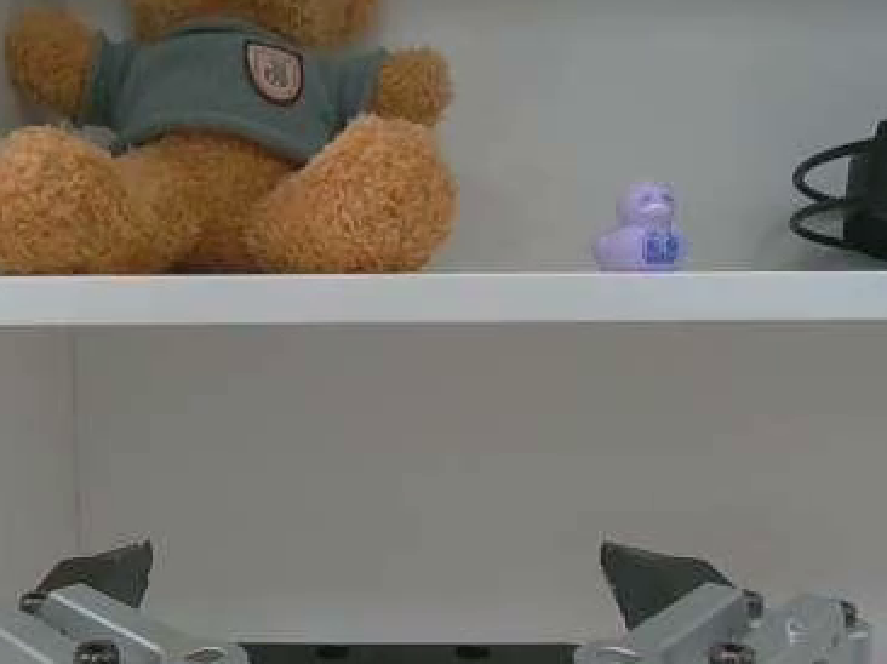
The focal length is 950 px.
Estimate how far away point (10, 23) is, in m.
0.476
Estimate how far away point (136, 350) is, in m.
0.595
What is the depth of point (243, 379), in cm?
59.6
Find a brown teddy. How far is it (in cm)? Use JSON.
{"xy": [272, 153], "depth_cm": 45.9}
